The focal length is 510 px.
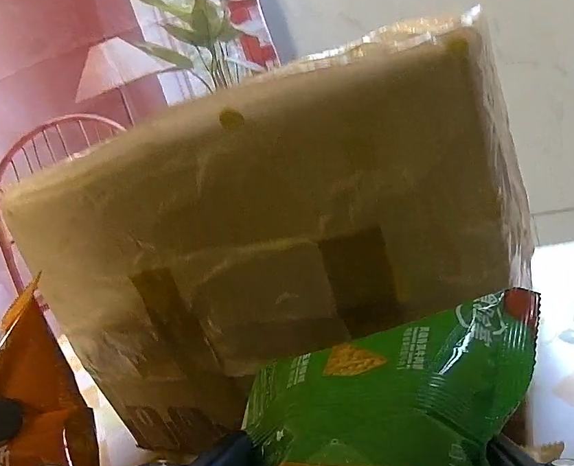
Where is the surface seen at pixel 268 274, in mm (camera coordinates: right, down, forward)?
(-8, 18, 231)

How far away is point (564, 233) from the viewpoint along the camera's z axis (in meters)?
1.443

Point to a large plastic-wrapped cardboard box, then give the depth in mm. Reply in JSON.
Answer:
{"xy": [283, 202], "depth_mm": 211}

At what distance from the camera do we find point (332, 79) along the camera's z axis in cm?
18.1

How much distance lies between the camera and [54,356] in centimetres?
22.9

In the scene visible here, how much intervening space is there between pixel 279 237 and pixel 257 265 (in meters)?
0.020

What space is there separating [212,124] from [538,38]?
1.456 m

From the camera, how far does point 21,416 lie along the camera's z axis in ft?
0.683

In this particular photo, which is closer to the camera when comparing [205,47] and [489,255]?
[489,255]

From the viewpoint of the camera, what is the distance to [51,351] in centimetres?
22.7

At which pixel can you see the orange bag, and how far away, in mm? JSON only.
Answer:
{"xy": [29, 381], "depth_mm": 217}

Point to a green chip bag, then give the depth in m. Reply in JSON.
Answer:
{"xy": [393, 394], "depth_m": 0.116}

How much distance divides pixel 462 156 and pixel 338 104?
49 mm

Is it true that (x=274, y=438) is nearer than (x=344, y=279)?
Yes

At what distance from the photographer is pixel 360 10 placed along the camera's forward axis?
1.487 meters

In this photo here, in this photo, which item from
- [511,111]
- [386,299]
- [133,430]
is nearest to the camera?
[386,299]

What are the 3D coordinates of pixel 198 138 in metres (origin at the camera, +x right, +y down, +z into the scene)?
(-0.038, -0.040, 0.211)

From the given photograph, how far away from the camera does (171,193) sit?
0.230 m

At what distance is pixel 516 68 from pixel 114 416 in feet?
4.708

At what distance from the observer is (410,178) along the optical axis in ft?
0.619
